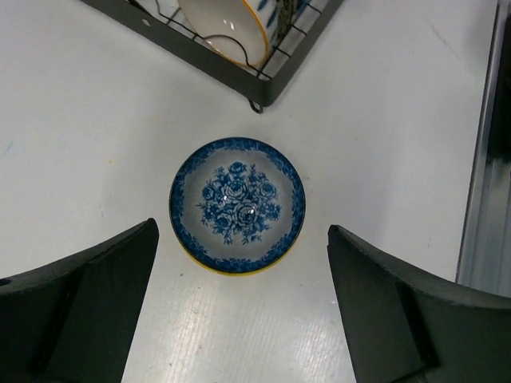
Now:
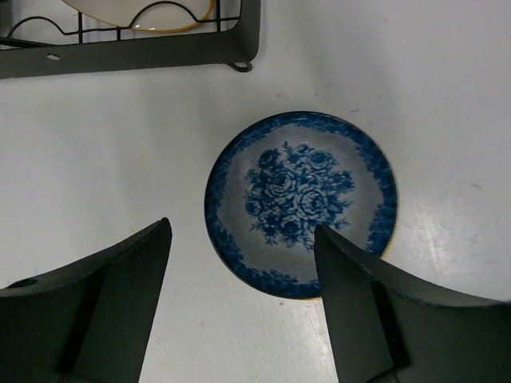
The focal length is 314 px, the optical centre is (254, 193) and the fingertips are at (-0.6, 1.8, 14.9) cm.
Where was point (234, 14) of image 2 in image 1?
[270, 75]
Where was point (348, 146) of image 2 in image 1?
[288, 188]
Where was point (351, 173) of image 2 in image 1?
[281, 209]
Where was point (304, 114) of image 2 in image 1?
[275, 151]
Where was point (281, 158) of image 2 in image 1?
[245, 173]
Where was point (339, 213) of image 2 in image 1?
[259, 231]
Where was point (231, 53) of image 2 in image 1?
[255, 94]
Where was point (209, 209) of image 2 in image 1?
[184, 169]
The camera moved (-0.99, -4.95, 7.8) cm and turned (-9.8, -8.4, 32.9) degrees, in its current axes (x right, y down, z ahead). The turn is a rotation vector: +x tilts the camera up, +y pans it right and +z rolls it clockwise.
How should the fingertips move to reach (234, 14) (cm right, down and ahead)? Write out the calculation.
In image 1: (270, 75)
Lens distortion: small
Corrected for the turn = (270, 75) rotated by (9.8, 8.4, -32.9) degrees = (229, 9)
Disparity in x = 229 - 234 = -5 px, too small to triangulate
Depth by eye ≈ 25.5 cm
Right of the camera ≈ -1.6 cm
Down from the camera ≈ -14.7 cm
From the fingertips = (right, down, depth) - fingertips = (-1.6, -14.7, 25.5) - (-0.6, 1.8, 14.9) = (-1.0, -16.5, 10.6) cm
Would the fingertips close on that exact spot? no
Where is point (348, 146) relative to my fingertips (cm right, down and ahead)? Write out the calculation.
In image 1: (288, 188)
Lens distortion: small
Corrected for the turn = (288, 188) rotated by (9.8, 8.4, -32.9) degrees = (310, 104)
Disparity in y = 104 - 146 = -42 px
Pixels from centre = 104 - 193 = -89 px
Depth = (focal length × move down - pixels from centre × move ahead) / disparity = (314 × (-4.95) - (-89) × 7.8) / (-42) = (-1554.3 - (-694.2)) / (-42) = -860.1 / (-42) = 20.5 cm
Right of the camera = (x - centre x) × depth / focal length = (348 - 254) × 20.5 / 314 = 6.1 cm
Down from the camera = (y - centre y) × depth / focal length = (146 - 193) × 20.5 / 314 = -3.1 cm
From the fingertips = (right, down, depth) - fingertips = (6.1, -3.1, 20.5) - (-0.6, 1.8, 14.9) = (6.7, -4.9, 5.6) cm
Would the fingertips close on that exact spot? no
